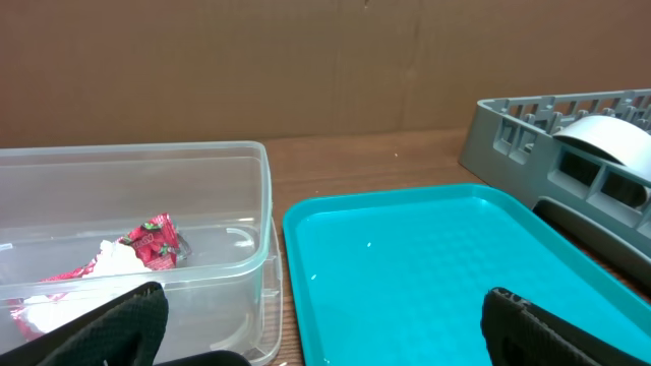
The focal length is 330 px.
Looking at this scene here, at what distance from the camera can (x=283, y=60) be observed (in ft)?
1.821

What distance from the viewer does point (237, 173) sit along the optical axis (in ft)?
1.143

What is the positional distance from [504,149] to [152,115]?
559 mm

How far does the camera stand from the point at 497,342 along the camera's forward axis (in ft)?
0.290

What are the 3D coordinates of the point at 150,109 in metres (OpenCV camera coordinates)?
(-0.296, -0.126, 0.552)

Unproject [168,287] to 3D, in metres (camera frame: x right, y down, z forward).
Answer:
(-0.090, 0.059, 0.186)

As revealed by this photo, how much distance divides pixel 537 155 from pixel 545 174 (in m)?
0.027

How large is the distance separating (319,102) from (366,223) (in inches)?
11.46

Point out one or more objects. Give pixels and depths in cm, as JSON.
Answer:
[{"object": "tub", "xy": [204, 234], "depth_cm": 36.6}]

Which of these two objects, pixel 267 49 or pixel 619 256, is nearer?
pixel 619 256

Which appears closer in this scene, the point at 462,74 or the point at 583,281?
the point at 583,281

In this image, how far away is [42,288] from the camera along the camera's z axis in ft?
0.573

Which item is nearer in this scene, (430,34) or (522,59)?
(430,34)

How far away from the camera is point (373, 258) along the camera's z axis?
347mm

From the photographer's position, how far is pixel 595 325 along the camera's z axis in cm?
28.4

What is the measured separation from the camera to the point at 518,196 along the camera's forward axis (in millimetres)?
447

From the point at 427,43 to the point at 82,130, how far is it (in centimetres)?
61.5

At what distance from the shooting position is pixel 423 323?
280 millimetres
